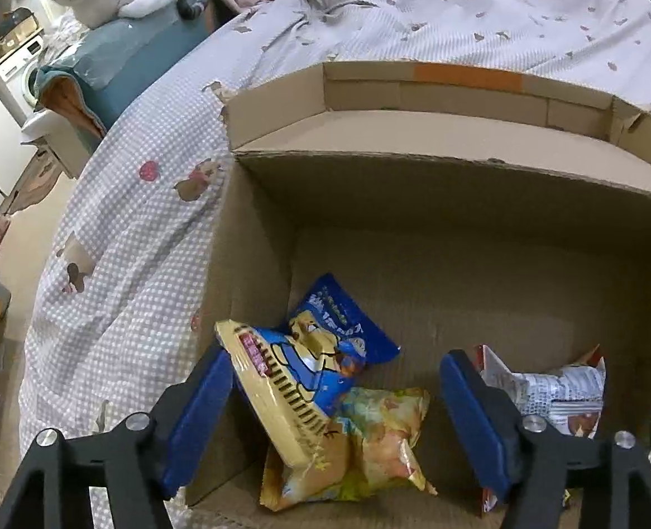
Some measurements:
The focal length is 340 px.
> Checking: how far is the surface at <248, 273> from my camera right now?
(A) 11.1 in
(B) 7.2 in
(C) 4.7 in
B
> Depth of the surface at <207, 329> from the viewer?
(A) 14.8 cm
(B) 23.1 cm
A
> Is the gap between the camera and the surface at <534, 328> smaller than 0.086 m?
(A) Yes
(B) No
B
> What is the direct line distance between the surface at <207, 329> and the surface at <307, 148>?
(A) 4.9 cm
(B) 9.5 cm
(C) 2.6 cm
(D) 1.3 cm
B
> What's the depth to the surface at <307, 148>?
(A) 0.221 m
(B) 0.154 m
B
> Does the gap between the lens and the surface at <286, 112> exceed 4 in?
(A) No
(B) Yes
B
